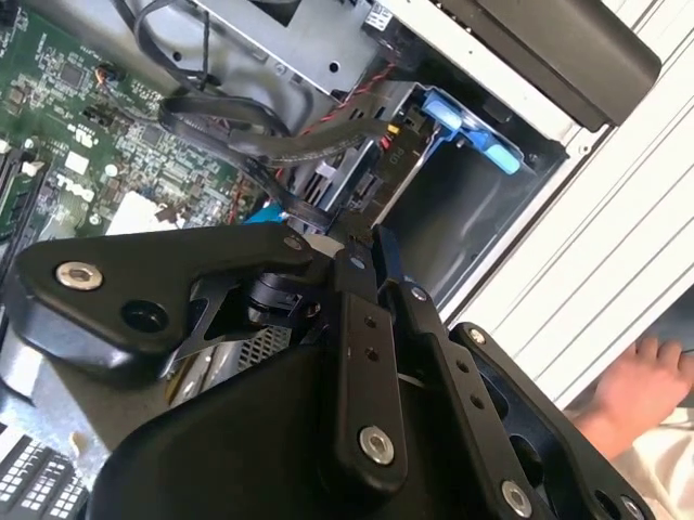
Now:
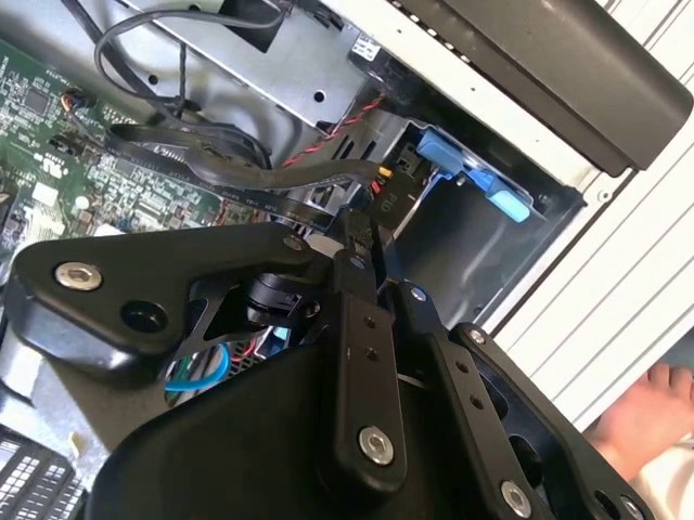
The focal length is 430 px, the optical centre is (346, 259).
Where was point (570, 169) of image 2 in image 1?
[555, 125]
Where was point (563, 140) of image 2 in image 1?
[548, 98]
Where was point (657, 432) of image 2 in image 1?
[647, 403]
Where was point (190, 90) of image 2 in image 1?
[211, 65]
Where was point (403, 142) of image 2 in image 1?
[409, 104]
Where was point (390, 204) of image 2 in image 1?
[398, 156]
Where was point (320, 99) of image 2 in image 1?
[334, 69]
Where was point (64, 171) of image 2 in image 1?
[94, 141]
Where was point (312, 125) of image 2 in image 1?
[327, 93]
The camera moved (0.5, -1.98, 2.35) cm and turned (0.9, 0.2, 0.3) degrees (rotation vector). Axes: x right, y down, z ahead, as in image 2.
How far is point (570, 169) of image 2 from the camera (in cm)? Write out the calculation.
Match in image 1: (555, 125)
Lens distortion: small
Without the rotation = (555, 125) rotated by (-0.9, -0.2, -0.3) degrees = (551, 132)
Disparity in y = 132 − 169 = -37 px
Pixels from centre = 132 − 259 = -127 px
Depth = (focal length × move down − pixels from centre × move ahead) / disparity = (430 × (-1.98) − (-127) × 2.35) / (-37) = (-851.4 − (-298.45)) / (-37) = -552.95 / (-37) = 14.9 cm
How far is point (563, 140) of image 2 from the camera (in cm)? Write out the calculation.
Match in image 1: (548, 98)
Lens distortion: small
Without the rotation = (548, 98) rotated by (-0.9, -0.2, -0.3) degrees = (544, 105)
Disparity in y = 105 − 140 = -35 px
Pixels from centre = 105 − 259 = -154 px
Depth = (focal length × move down − pixels from centre × move ahead) / disparity = (430 × (-1.98) − (-154) × 2.35) / (-35) = (-851.4 − (-361.9)) / (-35) = -489.5 / (-35) = 14.0 cm
